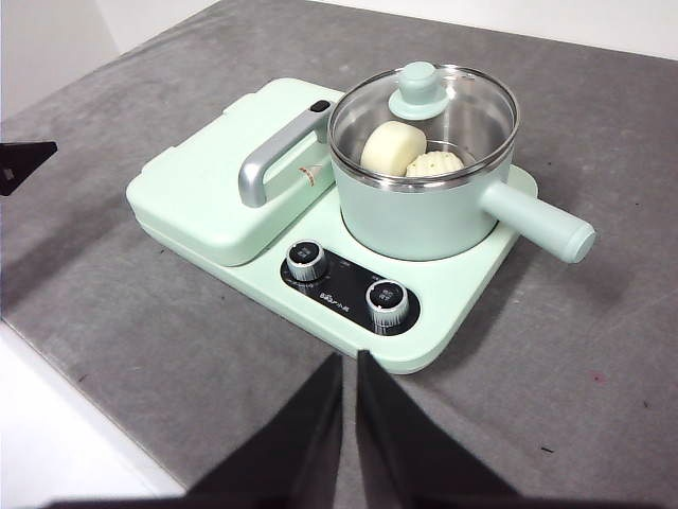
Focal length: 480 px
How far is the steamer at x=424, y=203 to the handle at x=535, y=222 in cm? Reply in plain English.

Measured in 3D, the distance from the steamer at x=424, y=203 to the handle at x=535, y=222 is 8.1 cm.

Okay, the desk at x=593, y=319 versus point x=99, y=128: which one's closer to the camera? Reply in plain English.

In this photo, of the desk at x=593, y=319 and point x=99, y=128, the one closer to the camera is the desk at x=593, y=319.

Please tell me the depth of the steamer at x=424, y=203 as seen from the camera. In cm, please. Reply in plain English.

The steamer at x=424, y=203 appears at a camera distance of 36.4 cm.

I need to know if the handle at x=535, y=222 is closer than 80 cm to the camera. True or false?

true

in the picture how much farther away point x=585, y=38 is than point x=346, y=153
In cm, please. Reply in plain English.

The depth gap between point x=346, y=153 and the farther point x=585, y=38 is 30.8 cm.

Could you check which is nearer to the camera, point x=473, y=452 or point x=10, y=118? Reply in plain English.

Between point x=10, y=118 and point x=473, y=452, the nearer to the camera turns out to be point x=473, y=452.

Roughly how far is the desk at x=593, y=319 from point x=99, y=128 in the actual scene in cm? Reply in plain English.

As the crow flies, the desk at x=593, y=319 to point x=99, y=128 is 71.5 cm.

